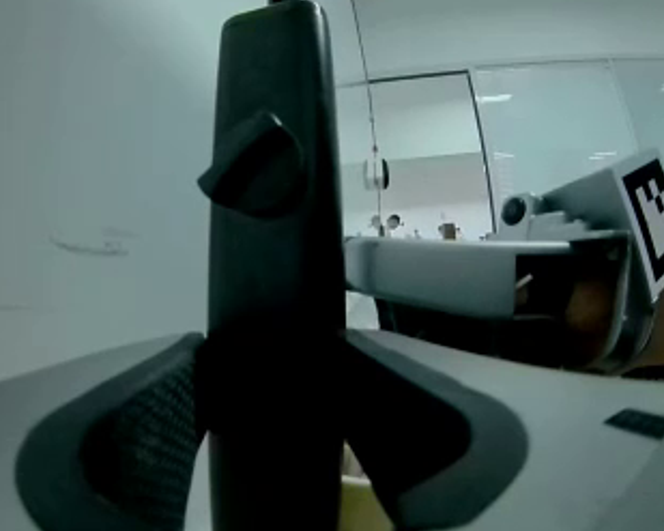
Where along the depth axis is the spot at (x=312, y=99), counting from the camera? [inches] Round it. Reply in plain English.
The spot at (x=312, y=99) sits 4 inches from the camera.

Find the distance between the black stand post and the camera. [inches] Round it. Reply in plain English.
The camera is separated from the black stand post by 4 inches.

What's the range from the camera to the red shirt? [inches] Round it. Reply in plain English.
The camera can't see the red shirt from here.

Check if the spot at (x=265, y=46) is closer to camera than the spot at (x=413, y=138).
yep

